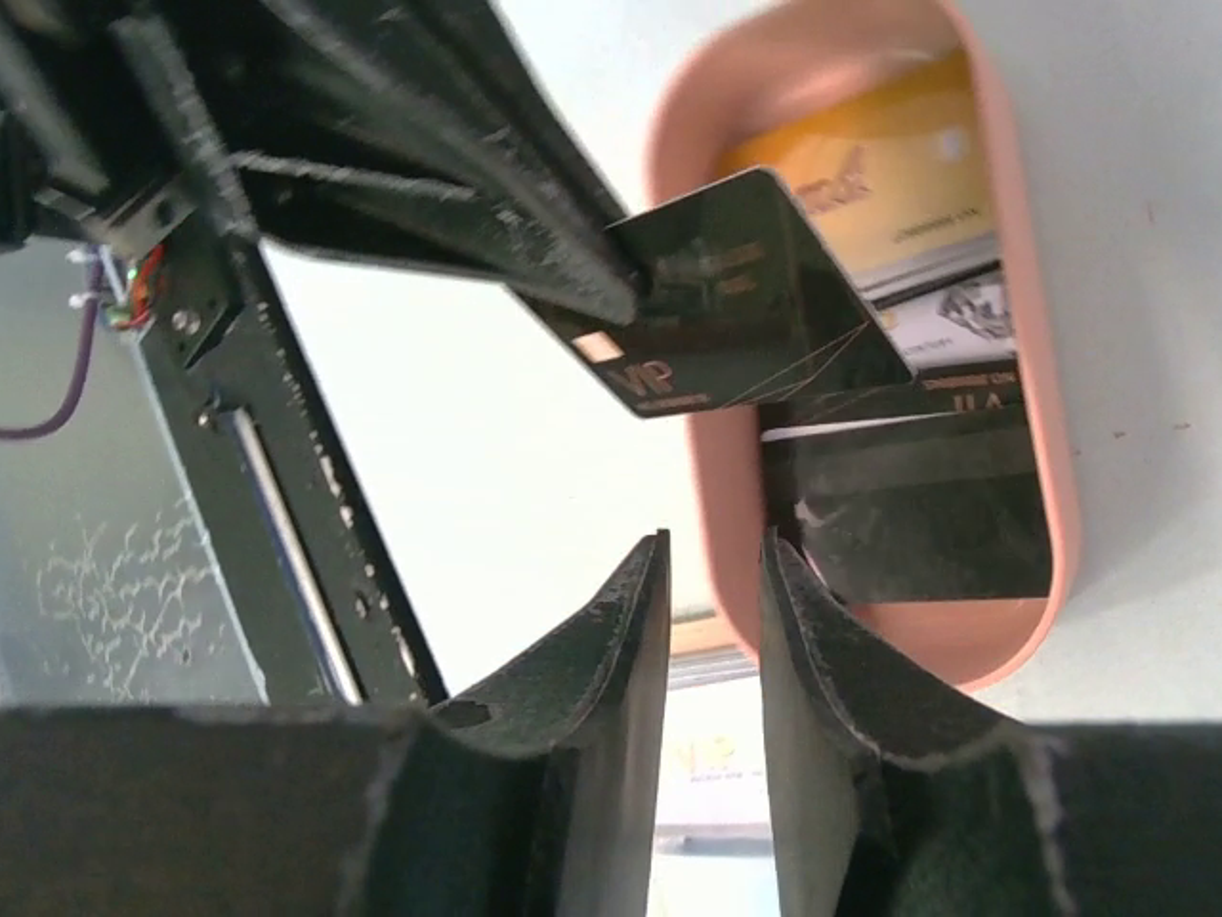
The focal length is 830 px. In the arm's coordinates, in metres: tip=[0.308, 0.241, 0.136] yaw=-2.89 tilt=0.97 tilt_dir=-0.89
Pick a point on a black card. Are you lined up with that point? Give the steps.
Black card: at (726, 298)
Going straight down, the gripper lands at: (903, 504)
Error right in the image ~ -0.004 m
Error up in the image ~ 0.048 m
Image right, in the arm's axes = (cos(yaw), sin(yaw)) = (cos(-2.89), sin(-2.89)) = (-0.969, -0.249)
Image up, in the arm's axes = (-sin(yaw), cos(yaw)) = (0.249, -0.969)
Move = error right * image right + error up * image up = -0.004 * (-0.969, -0.249) + 0.048 * (0.249, -0.969) = (0.016, -0.046) m
Goal = tip + move = (0.308, 0.241) + (0.016, -0.046) = (0.324, 0.195) m
Distance to move = sqrt(0.016**2 + (-0.046)**2) = 0.049 m
Lined up (within 0.02 m)? 0.049 >= 0.02, so no
